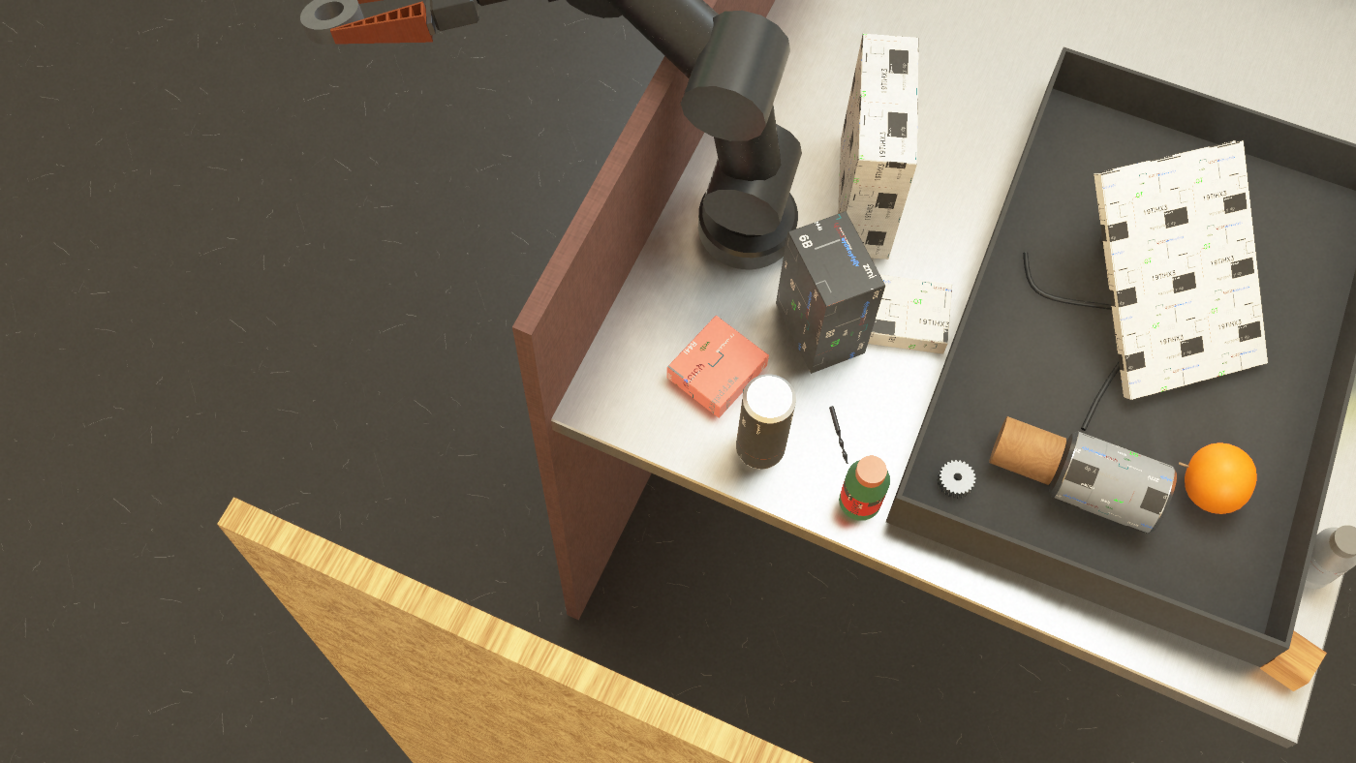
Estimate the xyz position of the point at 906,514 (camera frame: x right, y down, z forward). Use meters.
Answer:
(0.233, 0.136, 1.512)

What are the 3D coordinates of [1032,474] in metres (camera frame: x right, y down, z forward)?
(0.369, 0.097, 1.541)

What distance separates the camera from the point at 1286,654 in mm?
1462

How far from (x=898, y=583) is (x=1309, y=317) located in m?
0.86

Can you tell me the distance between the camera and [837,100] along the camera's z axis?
177.0cm

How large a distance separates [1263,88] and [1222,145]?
283mm

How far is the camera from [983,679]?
2.27 meters

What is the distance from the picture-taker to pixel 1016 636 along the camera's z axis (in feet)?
7.54

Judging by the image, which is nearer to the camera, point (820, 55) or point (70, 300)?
point (820, 55)

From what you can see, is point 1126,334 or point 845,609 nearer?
point 1126,334

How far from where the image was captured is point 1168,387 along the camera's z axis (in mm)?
1594

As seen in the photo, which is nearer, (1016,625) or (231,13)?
(1016,625)

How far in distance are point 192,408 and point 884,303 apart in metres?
1.31

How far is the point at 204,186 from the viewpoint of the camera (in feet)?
8.55

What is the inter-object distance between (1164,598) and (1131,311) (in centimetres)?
31.2

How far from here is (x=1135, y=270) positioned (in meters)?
1.56

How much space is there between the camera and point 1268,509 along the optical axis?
1561mm
